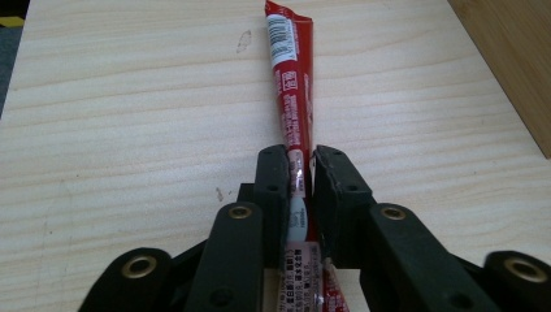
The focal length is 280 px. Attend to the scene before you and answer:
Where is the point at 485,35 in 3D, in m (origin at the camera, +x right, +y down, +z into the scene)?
(0.107, -0.061, 0.142)

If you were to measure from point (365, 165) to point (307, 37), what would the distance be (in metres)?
0.061

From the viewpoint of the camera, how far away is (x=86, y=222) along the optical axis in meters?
0.106

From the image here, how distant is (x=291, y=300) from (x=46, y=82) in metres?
0.146

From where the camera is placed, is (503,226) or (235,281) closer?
(235,281)

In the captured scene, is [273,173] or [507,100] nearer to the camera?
[273,173]

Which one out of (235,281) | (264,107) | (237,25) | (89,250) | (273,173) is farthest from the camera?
(237,25)

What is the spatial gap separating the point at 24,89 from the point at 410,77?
184mm

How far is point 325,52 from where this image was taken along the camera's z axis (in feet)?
0.472

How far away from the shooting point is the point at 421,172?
11.8 centimetres

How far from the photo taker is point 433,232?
0.108 meters

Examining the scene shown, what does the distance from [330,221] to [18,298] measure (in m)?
0.109

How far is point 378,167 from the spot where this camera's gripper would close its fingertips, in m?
0.035

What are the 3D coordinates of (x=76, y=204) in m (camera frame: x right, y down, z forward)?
(-0.078, 0.019, 0.109)

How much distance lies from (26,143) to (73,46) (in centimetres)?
5.5

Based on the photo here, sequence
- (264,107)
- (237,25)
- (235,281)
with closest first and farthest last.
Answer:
(235,281) → (264,107) → (237,25)

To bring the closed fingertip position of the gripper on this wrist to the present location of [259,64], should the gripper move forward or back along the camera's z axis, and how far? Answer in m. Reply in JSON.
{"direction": "forward", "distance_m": 0.026}

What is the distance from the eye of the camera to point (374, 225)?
6.5cm

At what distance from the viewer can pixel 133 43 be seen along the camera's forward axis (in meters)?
0.143

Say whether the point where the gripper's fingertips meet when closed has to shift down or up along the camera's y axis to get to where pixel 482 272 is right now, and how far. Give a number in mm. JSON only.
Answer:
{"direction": "down", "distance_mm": 16}

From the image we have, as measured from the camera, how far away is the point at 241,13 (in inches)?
6.06

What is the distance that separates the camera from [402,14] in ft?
0.515

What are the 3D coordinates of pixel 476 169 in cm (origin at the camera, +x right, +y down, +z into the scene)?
(8.6, 0.6, 11.9)

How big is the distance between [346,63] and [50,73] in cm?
14.4

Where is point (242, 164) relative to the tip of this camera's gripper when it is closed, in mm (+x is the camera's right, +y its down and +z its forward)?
(-23, -4, 4)

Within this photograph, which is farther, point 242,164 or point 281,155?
point 242,164

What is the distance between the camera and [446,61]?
14.4cm
